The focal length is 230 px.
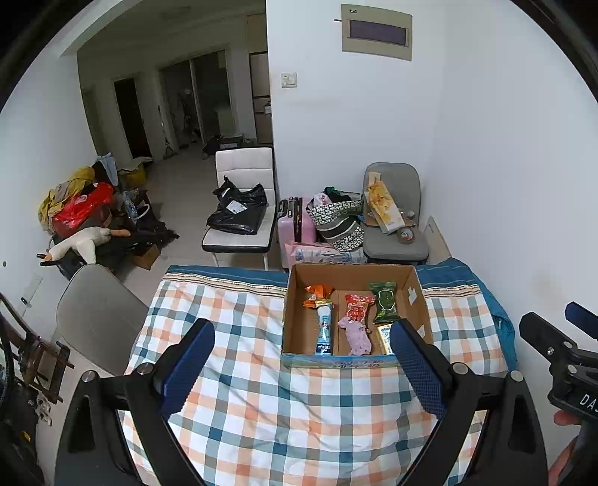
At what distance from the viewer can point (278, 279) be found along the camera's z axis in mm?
759

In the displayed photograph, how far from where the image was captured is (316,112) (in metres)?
1.255

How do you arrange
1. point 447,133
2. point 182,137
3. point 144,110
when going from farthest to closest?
point 182,137 > point 144,110 > point 447,133

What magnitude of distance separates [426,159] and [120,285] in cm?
203.1

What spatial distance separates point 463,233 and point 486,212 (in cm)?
23.8

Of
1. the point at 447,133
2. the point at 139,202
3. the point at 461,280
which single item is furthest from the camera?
the point at 139,202

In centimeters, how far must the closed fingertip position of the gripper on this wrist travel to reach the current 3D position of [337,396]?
48.0

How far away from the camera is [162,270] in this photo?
196.4cm

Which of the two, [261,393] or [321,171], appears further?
[321,171]

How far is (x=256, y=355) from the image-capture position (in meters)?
0.564

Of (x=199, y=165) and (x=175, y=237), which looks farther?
(x=199, y=165)

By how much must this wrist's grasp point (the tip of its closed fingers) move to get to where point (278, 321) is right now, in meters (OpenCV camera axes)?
(-0.069, 0.165, 0.515)

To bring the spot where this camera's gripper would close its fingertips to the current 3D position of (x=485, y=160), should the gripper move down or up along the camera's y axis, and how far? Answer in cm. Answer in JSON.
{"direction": "up", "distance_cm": 45.9}

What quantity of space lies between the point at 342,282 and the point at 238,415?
484 millimetres

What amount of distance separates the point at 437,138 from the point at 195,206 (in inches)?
110.17

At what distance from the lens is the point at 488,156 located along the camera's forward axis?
0.711 m

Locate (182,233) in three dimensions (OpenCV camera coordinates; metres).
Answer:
(-1.372, -0.218, 2.363)

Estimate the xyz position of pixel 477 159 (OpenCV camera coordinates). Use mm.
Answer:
(855, -459, 811)

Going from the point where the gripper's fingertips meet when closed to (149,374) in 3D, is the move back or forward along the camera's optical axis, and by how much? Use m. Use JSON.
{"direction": "back", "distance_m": 0.068}

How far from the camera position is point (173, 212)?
267.7 centimetres

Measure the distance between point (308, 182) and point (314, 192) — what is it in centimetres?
9.1

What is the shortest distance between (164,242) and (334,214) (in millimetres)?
1940

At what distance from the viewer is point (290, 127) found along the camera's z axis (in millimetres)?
1346

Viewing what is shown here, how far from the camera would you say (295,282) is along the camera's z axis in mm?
682

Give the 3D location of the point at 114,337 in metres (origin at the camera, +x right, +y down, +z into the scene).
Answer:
(-0.888, 0.398, 0.762)

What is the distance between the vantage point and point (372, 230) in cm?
149.6

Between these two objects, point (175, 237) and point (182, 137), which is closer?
point (175, 237)
